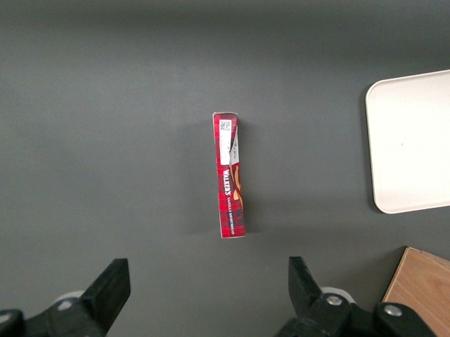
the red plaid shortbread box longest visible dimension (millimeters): 212
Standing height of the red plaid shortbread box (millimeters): 109
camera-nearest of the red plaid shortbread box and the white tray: red plaid shortbread box
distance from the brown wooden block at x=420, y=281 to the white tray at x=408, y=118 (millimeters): 312
